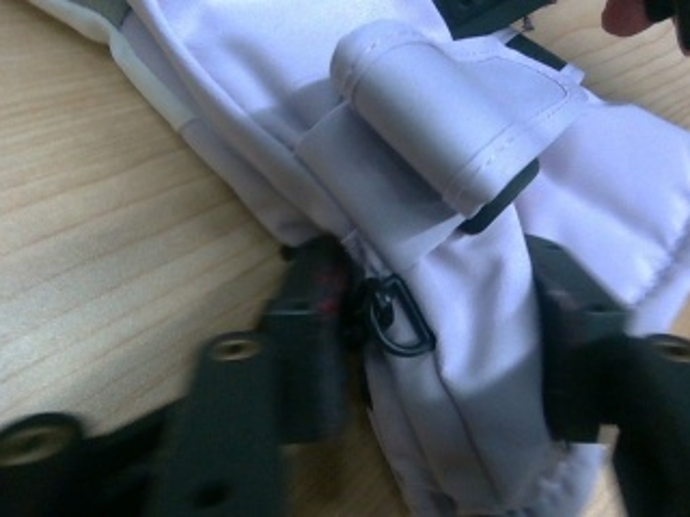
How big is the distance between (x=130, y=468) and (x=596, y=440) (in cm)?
7.1

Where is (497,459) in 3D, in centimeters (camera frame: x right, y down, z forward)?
(2.7, 3.6, 8.1)

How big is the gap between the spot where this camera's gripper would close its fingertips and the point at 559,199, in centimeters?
5.1

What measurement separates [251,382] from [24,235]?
0.073 meters

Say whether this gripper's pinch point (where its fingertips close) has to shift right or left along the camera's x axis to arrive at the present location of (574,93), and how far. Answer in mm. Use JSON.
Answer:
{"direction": "right", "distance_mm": 28}

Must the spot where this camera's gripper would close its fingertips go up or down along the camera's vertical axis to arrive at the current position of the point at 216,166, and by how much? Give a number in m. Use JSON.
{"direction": "up", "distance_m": 0.028}

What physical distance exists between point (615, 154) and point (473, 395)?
0.306 ft

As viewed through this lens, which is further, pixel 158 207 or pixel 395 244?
pixel 158 207

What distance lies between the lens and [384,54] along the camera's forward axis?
0.078 meters

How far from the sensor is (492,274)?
0.294ft

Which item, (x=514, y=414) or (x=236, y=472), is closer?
(x=236, y=472)

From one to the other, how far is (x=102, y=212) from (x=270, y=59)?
0.053m

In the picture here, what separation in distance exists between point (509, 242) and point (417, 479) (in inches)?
1.95

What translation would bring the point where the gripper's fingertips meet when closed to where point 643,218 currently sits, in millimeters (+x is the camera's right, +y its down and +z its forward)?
(63, -19, 9)

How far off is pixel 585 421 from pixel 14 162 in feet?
0.427

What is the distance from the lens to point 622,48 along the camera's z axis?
0.724ft

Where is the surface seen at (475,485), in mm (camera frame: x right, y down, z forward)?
(24, 42, 84)

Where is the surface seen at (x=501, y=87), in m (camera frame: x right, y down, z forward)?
(0.029, -0.032, 0.085)

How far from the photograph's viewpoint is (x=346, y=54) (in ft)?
0.267

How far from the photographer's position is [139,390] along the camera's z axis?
0.100 meters

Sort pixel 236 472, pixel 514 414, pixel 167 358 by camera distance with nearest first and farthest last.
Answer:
pixel 236 472 < pixel 514 414 < pixel 167 358

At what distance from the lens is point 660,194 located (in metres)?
0.125

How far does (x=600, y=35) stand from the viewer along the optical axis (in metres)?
0.219

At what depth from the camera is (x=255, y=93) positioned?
10.3 centimetres

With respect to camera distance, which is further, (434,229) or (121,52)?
(121,52)

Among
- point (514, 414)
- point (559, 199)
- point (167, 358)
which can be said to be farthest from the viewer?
point (559, 199)

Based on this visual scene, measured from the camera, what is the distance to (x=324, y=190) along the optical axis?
0.096m
